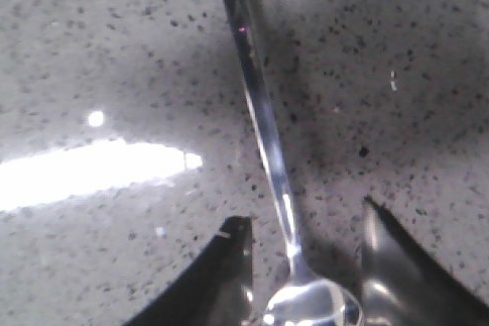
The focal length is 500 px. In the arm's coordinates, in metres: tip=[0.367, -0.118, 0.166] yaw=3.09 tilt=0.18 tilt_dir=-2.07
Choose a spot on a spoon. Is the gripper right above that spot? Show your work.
Spoon: at (312, 319)
Spot straight below the gripper: (299, 176)
Offset right in the image ≈ 0.004 m
Offset up in the image ≈ -0.055 m
Image right, in the arm's axes = (cos(yaw), sin(yaw)) = (cos(3.09), sin(3.09)) = (-0.999, 0.052)
Image up, in the arm's axes = (-sin(yaw), cos(yaw)) = (-0.052, -0.999)
Move = offset right × image right + offset up × image up = 0.004 × (-0.999, 0.052) + (-0.055) × (-0.052, -0.999) = (-0.001, 0.055) m
Goal = tip + move = (0.367, -0.118) + (-0.001, 0.055) = (0.366, -0.063) m
Length of the move = √((-0.001)² + 0.055²) = 0.055 m
Lined up (within 0.02 m)? 0.055 ≥ 0.02, so no
